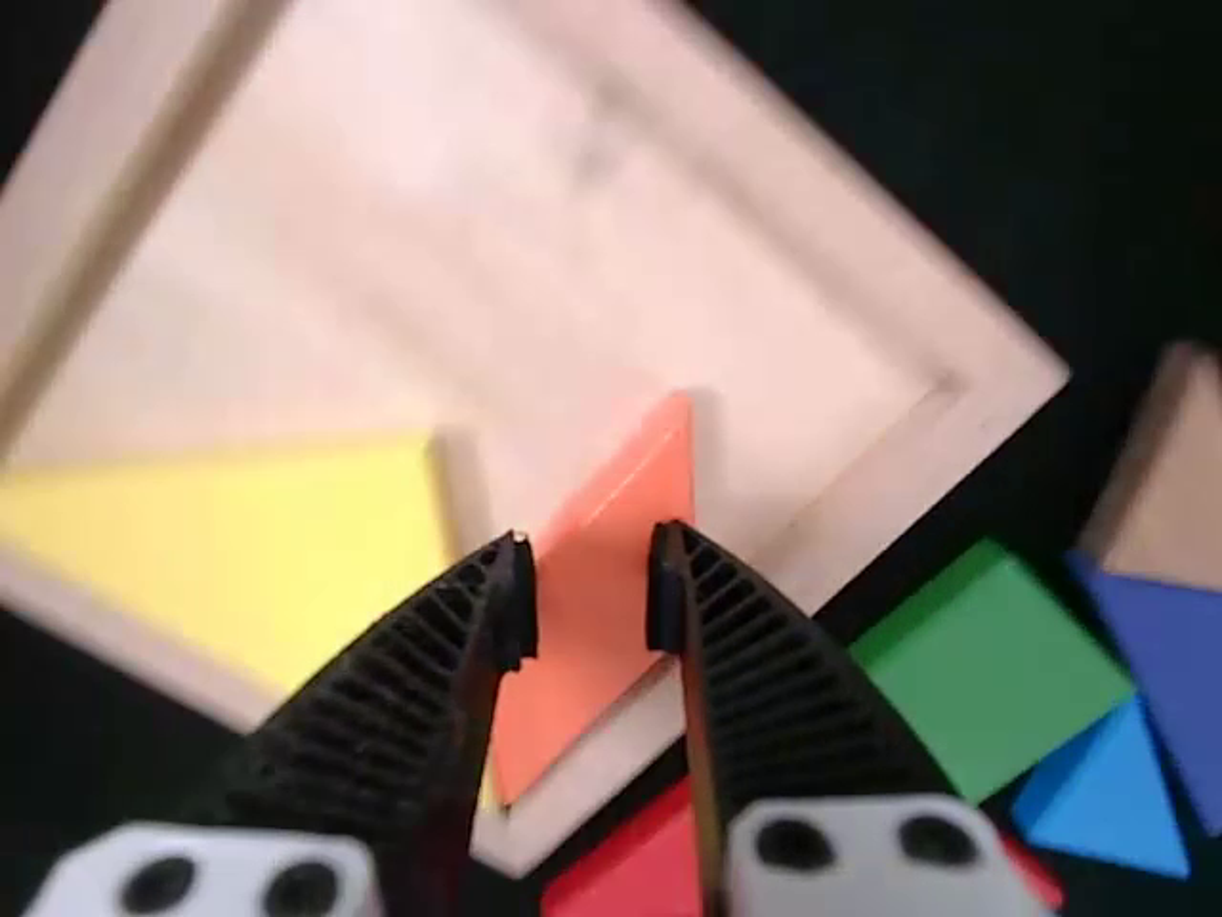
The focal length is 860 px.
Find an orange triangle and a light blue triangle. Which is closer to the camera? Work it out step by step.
Orange triangle: at (608, 516), depth ≈ 12.0 cm
Light blue triangle: at (1108, 795), depth ≈ 15.1 cm
Depths: 12.0 < 15.1
Closer: orange triangle
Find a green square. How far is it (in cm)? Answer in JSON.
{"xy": [984, 661], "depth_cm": 13.8}
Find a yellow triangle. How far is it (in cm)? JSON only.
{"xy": [249, 545], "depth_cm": 12.5}
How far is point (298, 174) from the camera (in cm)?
11.2
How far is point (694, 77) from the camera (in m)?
0.10
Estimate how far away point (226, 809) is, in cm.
8.0
